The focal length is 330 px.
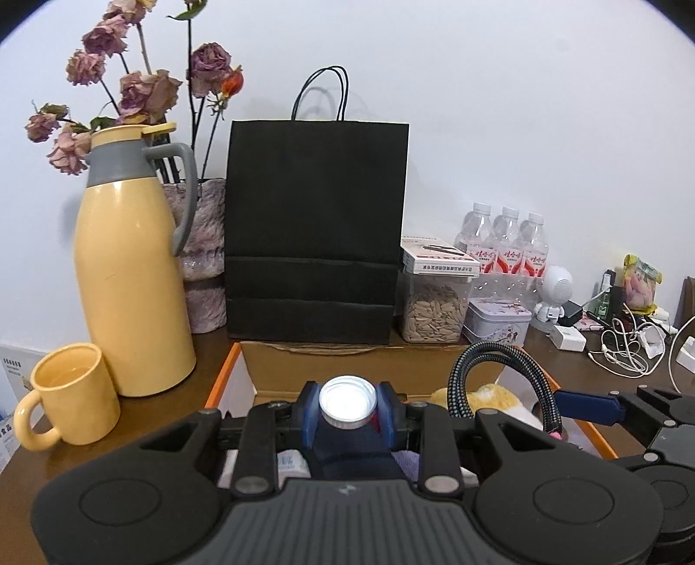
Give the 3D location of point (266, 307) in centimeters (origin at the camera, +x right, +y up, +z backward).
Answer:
(-12.1, 0.9, -47.0)

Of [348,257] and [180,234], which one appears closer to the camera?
[180,234]

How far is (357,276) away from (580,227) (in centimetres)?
52.5

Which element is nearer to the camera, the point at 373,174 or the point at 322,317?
the point at 373,174

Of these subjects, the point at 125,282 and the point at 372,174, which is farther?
the point at 372,174

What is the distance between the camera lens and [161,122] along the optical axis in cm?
30.9

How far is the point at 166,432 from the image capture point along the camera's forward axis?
7.7cm

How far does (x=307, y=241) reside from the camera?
44.0cm

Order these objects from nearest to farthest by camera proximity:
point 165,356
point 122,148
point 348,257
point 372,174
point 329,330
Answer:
point 122,148 → point 165,356 → point 372,174 → point 348,257 → point 329,330

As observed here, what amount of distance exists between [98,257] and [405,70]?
1.757ft

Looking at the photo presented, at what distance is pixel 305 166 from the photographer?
0.402 metres

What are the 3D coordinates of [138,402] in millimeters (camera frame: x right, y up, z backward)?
(-249, -106, -316)

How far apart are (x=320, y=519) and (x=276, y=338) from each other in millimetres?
449

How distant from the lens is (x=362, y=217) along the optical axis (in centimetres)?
42.5

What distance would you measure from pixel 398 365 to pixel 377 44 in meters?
0.522

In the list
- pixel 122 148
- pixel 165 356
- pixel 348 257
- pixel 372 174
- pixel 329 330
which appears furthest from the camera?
pixel 329 330

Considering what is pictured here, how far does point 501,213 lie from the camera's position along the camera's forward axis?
21.20 inches

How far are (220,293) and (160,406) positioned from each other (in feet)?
0.716

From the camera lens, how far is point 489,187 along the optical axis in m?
0.520

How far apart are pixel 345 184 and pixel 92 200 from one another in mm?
317

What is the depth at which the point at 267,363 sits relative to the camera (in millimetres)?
338

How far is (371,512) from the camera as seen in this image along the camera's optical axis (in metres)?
0.052

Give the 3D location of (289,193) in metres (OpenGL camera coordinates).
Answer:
(-0.080, 0.165, -0.414)
